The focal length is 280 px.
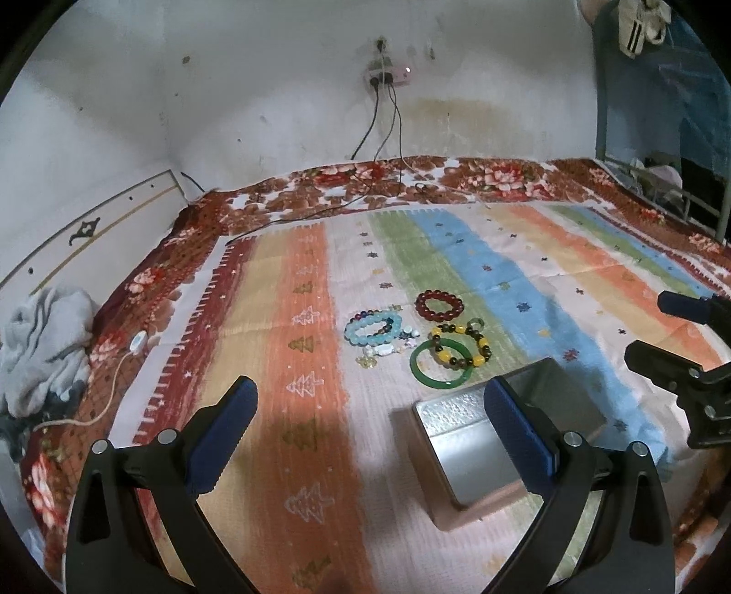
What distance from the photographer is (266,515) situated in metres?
0.172

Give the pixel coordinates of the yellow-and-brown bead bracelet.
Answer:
(462, 347)

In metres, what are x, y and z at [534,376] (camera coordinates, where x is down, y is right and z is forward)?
(0.069, 0.152, 0.221)

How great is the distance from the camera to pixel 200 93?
767 mm

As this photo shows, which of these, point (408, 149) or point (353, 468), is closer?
point (353, 468)

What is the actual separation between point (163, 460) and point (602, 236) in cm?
93.3

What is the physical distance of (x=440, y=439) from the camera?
23.4 cm

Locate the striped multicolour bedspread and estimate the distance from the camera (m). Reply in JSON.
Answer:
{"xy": [293, 292], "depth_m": 0.465}

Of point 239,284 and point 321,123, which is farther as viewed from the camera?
point 321,123

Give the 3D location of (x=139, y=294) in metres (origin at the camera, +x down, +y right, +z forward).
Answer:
(-0.017, -0.537, 0.490)

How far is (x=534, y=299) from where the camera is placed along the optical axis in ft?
1.287

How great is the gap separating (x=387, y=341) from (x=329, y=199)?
25.89 inches

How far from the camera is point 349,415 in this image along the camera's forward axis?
262 millimetres

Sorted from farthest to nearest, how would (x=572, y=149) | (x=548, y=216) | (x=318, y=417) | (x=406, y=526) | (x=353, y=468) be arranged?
(x=572, y=149) > (x=548, y=216) > (x=318, y=417) > (x=353, y=468) > (x=406, y=526)

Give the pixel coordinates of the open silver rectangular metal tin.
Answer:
(494, 439)

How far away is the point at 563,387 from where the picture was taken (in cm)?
19.5

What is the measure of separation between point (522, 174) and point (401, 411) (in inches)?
42.12

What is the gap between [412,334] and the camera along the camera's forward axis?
1.170 ft

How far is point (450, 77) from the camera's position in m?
0.845

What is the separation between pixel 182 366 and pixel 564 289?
2.026 feet
